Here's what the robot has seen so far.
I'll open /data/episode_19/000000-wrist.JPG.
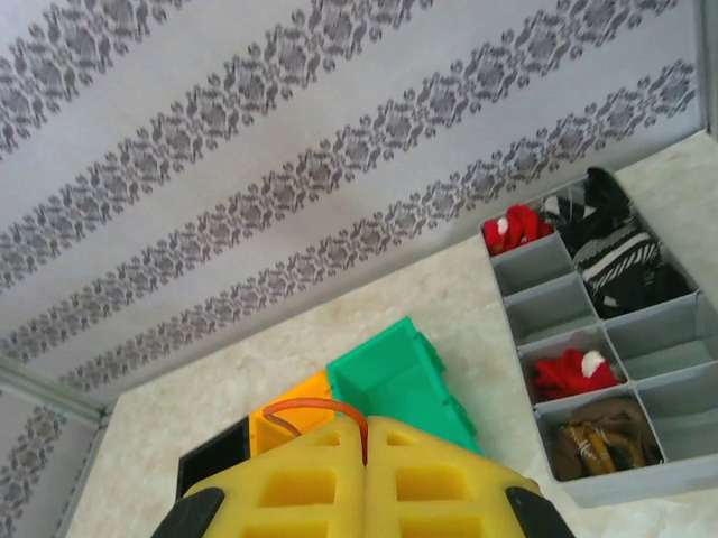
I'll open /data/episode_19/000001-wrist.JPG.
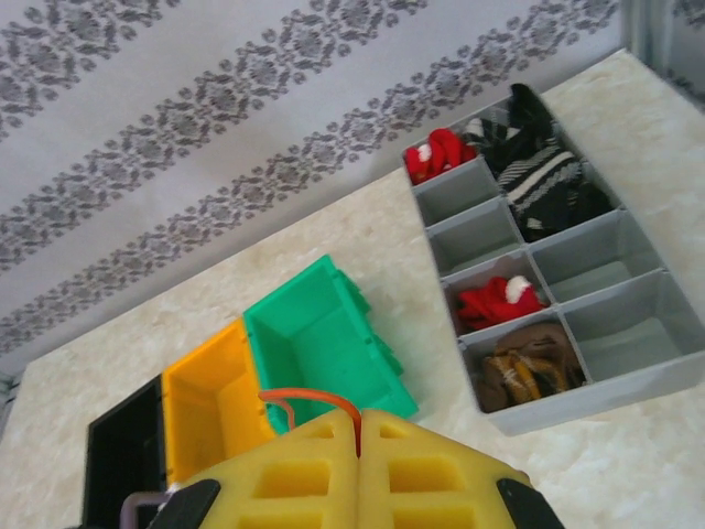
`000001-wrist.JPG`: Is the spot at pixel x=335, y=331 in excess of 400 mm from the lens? Yep
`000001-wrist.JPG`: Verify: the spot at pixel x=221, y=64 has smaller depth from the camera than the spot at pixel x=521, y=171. Nope
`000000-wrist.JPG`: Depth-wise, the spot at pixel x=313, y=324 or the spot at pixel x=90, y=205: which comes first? The spot at pixel x=90, y=205 is the nearer one.
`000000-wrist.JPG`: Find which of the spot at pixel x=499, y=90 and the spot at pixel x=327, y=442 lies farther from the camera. Looks like the spot at pixel x=499, y=90.
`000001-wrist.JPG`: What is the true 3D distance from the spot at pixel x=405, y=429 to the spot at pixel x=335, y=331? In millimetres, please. Close to 428 mm.
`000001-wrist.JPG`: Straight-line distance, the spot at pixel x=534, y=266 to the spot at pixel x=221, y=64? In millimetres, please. roughly 387 mm
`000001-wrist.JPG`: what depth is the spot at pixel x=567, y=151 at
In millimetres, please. 399 mm, roughly.
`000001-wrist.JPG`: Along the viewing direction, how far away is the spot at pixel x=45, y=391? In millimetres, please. Depth: 748 mm.
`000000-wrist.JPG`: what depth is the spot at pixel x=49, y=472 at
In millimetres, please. About 852 mm from the camera.
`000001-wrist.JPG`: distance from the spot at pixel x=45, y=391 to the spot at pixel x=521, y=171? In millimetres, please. About 833 mm, straight-line.
